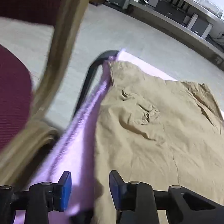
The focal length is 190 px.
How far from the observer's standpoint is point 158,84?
0.359m

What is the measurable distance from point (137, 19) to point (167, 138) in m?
1.962

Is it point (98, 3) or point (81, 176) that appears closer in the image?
point (81, 176)

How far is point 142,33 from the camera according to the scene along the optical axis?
65.77 inches

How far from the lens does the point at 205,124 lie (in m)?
0.334

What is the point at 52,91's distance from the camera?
273 mm

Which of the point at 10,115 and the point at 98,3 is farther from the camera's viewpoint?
the point at 98,3

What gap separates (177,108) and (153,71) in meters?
0.133

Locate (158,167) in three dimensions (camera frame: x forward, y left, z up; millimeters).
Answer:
(232, -61, -70)

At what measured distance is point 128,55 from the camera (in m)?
0.428

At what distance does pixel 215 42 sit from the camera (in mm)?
1912

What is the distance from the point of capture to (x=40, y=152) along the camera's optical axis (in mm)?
205

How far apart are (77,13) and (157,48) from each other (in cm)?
144.3

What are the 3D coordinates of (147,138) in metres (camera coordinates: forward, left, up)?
(0.256, -0.049, -0.036)

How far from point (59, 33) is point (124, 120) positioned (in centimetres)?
15.0

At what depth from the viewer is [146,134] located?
0.848 ft

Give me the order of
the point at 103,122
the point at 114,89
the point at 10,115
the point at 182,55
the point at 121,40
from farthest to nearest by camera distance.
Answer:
the point at 182,55 → the point at 121,40 → the point at 114,89 → the point at 103,122 → the point at 10,115
